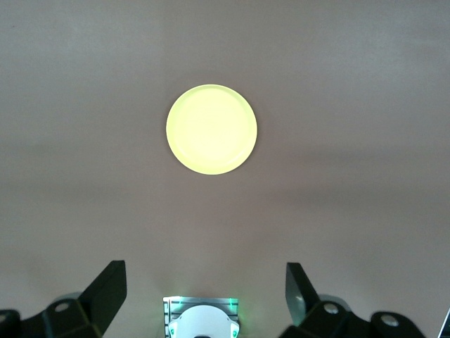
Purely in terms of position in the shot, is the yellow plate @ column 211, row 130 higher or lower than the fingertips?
The yellow plate @ column 211, row 130 is higher in the shot.
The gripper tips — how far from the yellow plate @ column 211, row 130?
Distance is 42.7 cm.
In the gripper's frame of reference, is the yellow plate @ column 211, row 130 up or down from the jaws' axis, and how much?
Shift 9.4 cm up.
